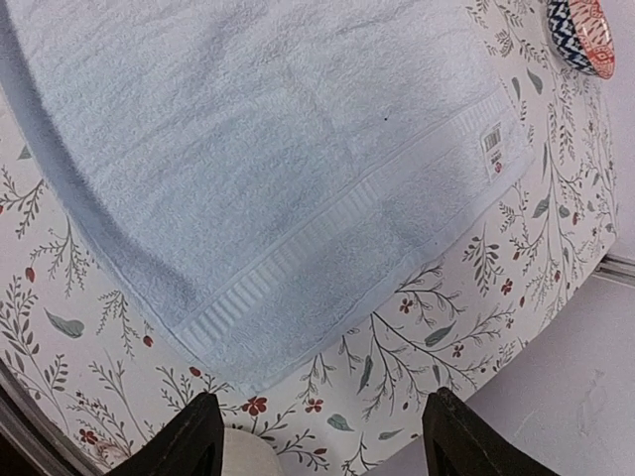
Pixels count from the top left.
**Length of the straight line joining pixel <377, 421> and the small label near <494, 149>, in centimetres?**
25.5cm

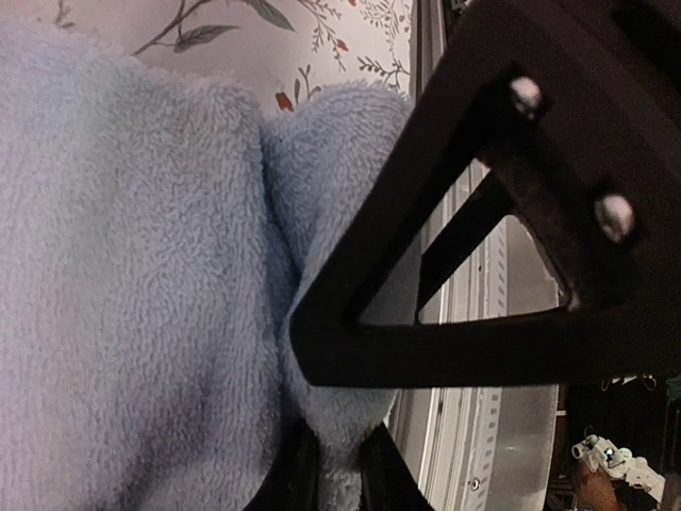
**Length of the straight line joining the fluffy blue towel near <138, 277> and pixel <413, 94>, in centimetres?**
19.2cm

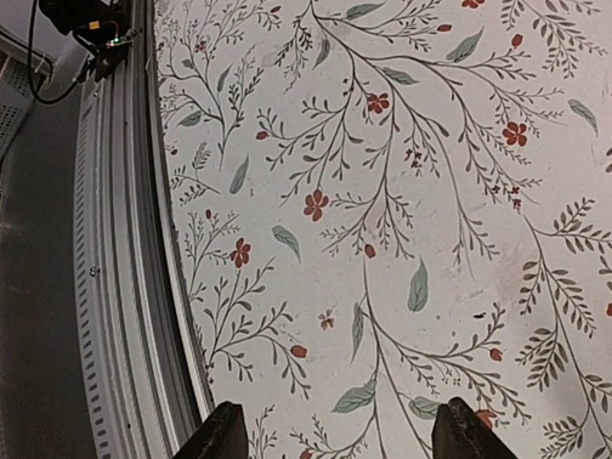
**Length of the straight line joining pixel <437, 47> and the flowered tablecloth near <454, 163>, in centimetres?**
8.1cm

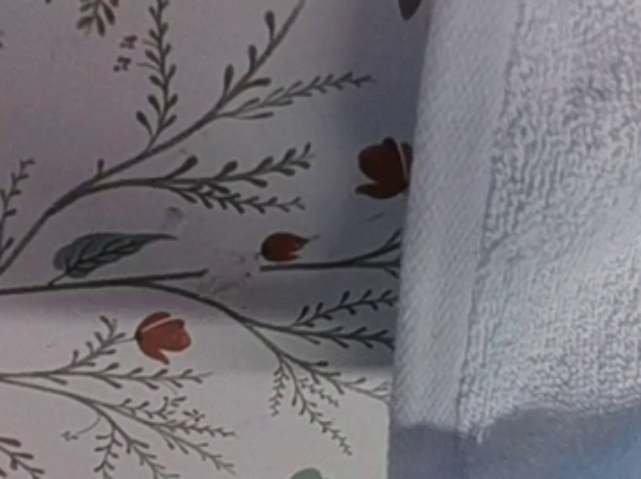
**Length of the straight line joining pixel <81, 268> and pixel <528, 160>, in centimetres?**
8.7cm

